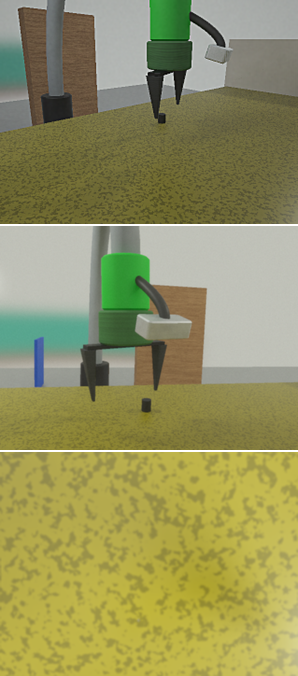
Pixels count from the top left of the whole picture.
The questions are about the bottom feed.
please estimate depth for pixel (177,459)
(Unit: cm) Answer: 14.4 cm
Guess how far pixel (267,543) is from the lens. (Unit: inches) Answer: 5.7 in
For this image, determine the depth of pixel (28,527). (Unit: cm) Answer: 15.8 cm
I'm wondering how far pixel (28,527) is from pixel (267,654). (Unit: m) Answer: 0.122 m
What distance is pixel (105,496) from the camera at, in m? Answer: 0.151 m
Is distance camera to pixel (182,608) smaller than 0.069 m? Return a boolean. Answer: false
